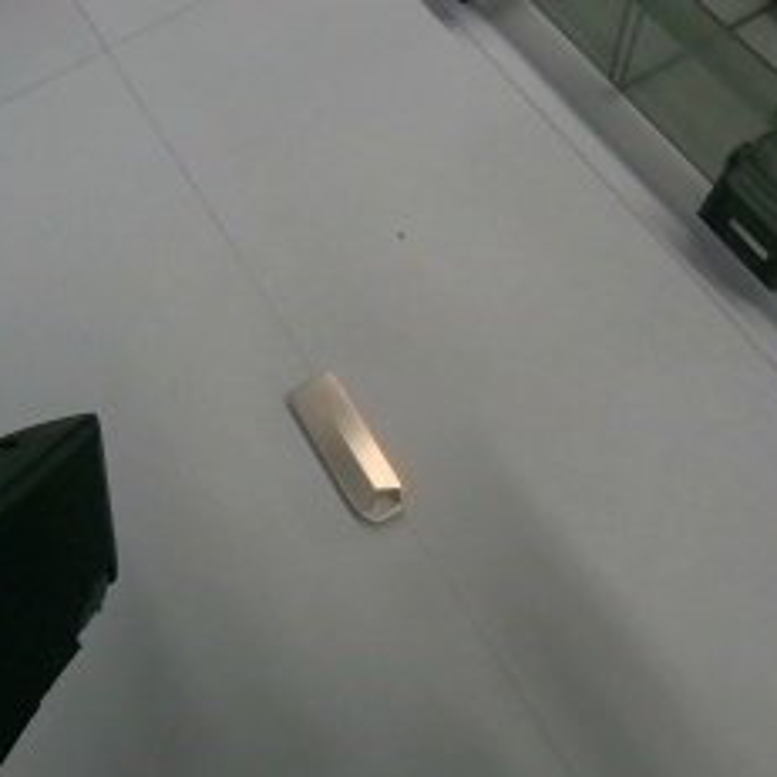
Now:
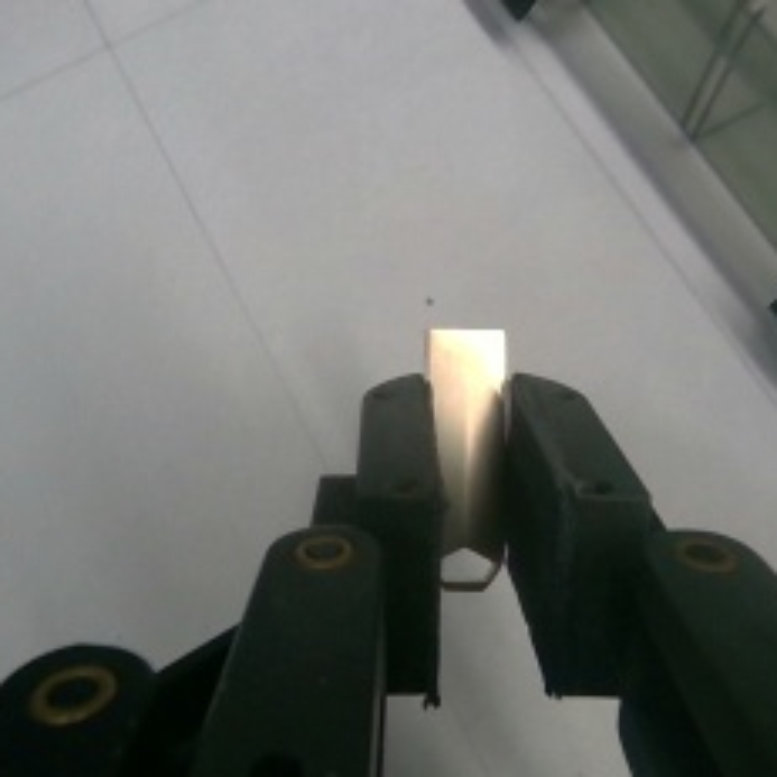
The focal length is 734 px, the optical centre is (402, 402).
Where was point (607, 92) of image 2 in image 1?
[545, 58]
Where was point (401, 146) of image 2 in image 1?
[369, 112]
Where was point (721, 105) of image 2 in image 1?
[639, 48]
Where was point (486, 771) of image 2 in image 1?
[478, 631]
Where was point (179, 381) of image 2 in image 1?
[181, 318]
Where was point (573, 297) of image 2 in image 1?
[527, 224]
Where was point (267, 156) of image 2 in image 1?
[251, 128]
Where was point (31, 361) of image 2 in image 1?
[45, 311]
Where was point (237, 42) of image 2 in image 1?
[220, 38]
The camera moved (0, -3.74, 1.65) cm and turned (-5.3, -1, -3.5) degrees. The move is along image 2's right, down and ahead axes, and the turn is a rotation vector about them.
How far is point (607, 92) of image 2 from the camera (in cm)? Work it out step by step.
Match in image 1: (545, 58)
Lens distortion: small
With the camera's turn undone = (545, 58) rotated by (5.3, 1, 3.5) degrees = (590, -20)
Parallax in y = -20 − 92 = -112 px
Pixels from centre = -20 − 402 = -422 px
Depth = (focal length × move down − pixels from centre × move ahead) / parallax = (734 × (-3.74) − (-422) × 1.65) / (-112) = (-2745.16 − (-696.3)) / (-112) = -2048.86 / (-112) = 18.3 cm
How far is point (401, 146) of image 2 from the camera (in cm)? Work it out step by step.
Match in image 1: (369, 112)
Lens distortion: small
With the camera's turn undone = (369, 112) rotated by (5.3, 1, 3.5) degrees = (401, 29)
Parallax in y = 29 − 146 = -117 px
Pixels from centre = 29 − 402 = -373 px
Depth = (focal length × move down − pixels from centre × move ahead) / parallax = (734 × (-3.74) − (-373) × 1.65) / (-117) = (-2745.16 − (-615.45)) / (-117) = -2129.71 / (-117) = 18.2 cm
